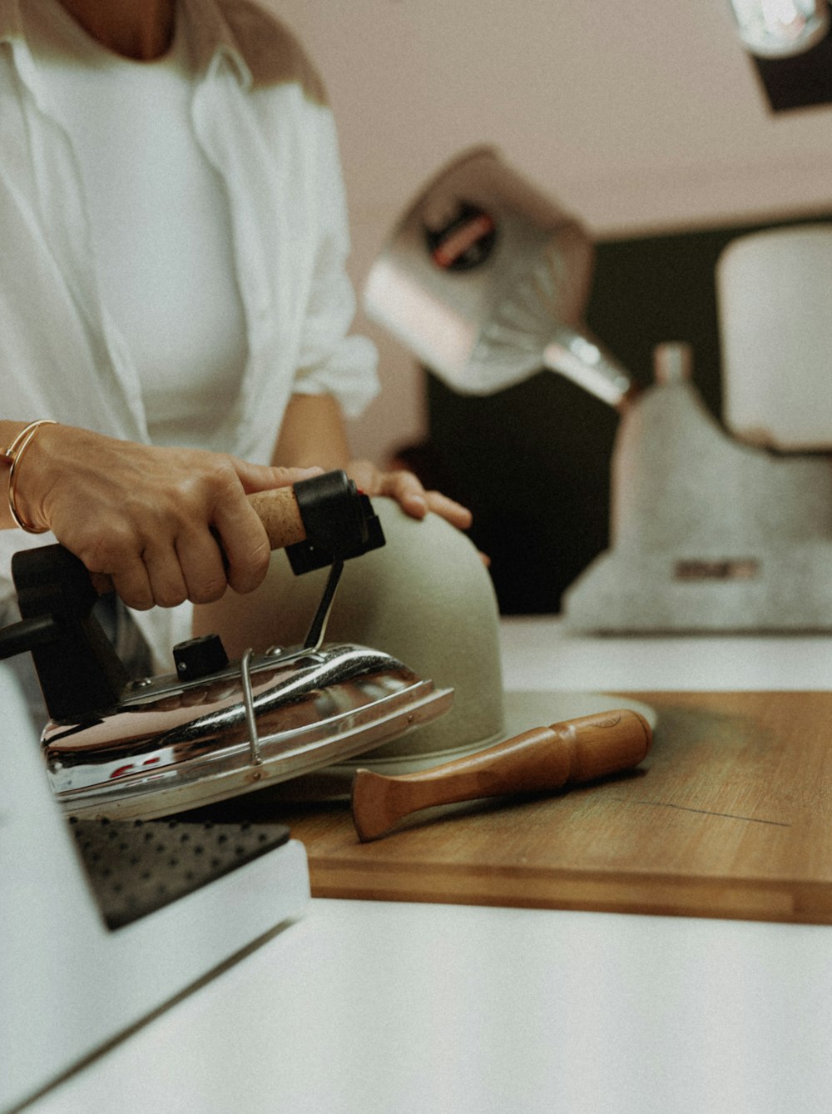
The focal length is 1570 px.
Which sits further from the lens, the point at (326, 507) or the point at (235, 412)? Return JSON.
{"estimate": "point at (235, 412)"}
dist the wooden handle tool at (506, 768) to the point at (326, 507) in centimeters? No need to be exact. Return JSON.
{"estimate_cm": 19}
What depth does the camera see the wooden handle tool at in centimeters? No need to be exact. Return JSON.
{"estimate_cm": 96}
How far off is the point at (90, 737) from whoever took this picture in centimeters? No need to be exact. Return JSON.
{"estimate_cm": 91}
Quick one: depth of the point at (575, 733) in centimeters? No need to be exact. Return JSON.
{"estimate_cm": 99}
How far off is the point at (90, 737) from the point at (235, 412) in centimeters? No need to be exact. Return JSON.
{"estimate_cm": 52}
